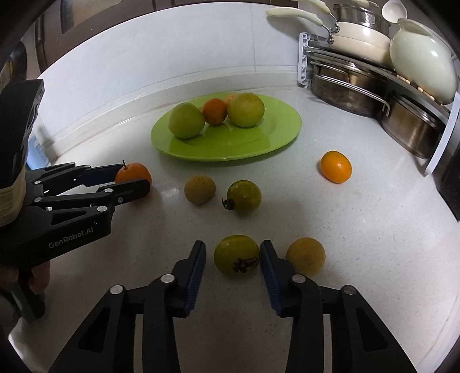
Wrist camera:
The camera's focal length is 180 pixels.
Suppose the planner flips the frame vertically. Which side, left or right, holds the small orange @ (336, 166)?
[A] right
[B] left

A

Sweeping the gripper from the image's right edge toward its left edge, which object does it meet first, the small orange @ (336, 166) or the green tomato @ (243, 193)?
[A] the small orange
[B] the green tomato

A

